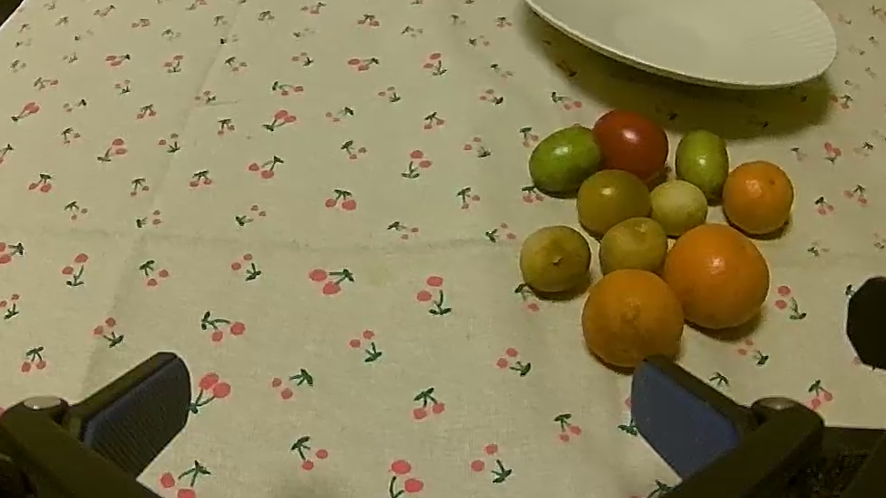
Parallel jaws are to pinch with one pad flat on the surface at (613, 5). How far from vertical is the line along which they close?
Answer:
21°
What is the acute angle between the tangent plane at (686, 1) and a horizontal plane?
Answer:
28°
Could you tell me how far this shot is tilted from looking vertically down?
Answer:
42°
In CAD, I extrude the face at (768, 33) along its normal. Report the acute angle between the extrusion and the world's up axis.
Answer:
28°
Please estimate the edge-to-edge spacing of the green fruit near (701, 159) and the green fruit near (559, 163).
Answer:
4.1 cm
